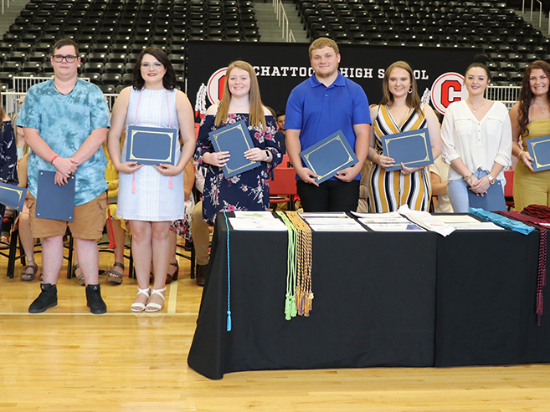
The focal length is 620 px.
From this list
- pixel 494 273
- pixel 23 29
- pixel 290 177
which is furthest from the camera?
pixel 23 29

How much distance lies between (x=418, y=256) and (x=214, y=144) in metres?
1.33

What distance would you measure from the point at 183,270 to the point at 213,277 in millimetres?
2446

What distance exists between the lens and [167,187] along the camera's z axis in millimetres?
3409

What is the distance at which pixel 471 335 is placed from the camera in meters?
2.69

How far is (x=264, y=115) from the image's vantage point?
3.51m

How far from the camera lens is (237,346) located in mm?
2581

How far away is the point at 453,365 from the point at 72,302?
224 centimetres

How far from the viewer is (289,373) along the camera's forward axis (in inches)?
103

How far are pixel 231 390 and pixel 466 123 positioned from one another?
2.13 m

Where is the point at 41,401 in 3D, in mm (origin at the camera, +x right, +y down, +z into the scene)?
(-866, 727, 2265)

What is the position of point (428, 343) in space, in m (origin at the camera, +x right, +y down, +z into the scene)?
(0.64, 0.58, 2.69)

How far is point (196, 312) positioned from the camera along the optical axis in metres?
3.59

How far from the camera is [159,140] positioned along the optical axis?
130 inches

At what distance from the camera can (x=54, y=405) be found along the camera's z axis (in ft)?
7.33

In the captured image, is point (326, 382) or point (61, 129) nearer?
point (326, 382)

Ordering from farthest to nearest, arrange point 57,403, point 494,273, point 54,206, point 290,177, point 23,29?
1. point 23,29
2. point 290,177
3. point 54,206
4. point 494,273
5. point 57,403

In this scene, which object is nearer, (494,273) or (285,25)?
(494,273)

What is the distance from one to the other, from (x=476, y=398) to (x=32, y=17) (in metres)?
13.1

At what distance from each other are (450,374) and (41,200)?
2204 millimetres

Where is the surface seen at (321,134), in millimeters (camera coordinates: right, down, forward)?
(259, -402, 3512)

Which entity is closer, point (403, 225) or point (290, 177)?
point (403, 225)

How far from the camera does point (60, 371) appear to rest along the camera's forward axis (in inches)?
102
